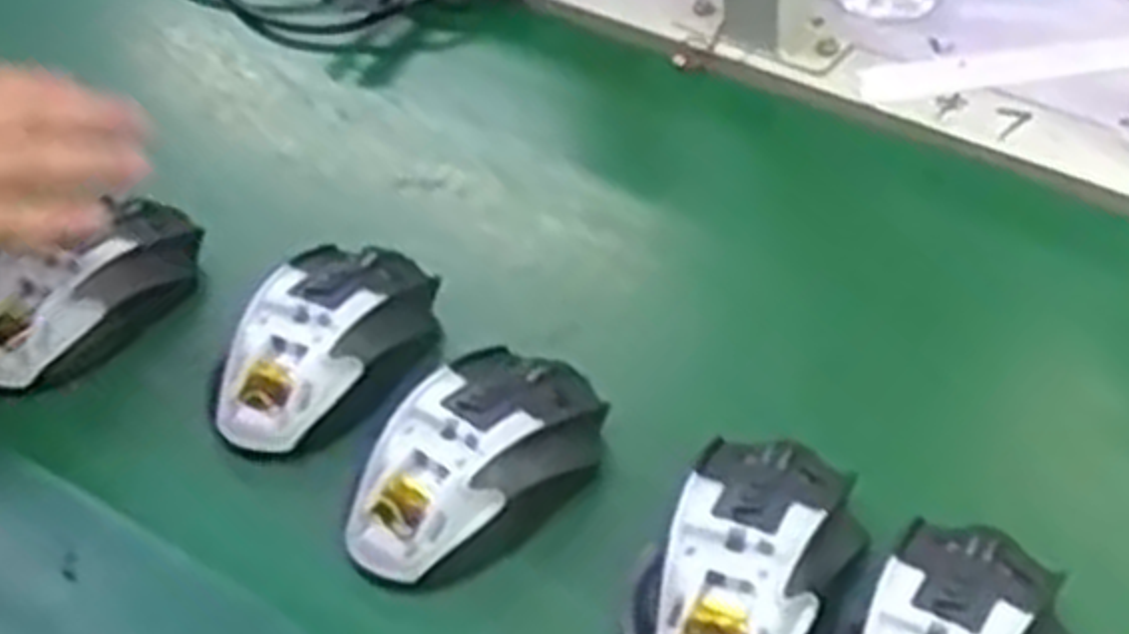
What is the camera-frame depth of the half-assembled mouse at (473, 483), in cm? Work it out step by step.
Edges: (354, 567), (573, 367)
Real size parallel to the image plane ≈ 11.9 cm
Size in pixels = sqrt((573 - 354)^2 + (567 - 367)^2) = 297 px
Focal length ≈ 1550 px
Distance from the camera = focal length * real size / size in pixels = 1550 * 11.9 / 297 = 62.1 cm
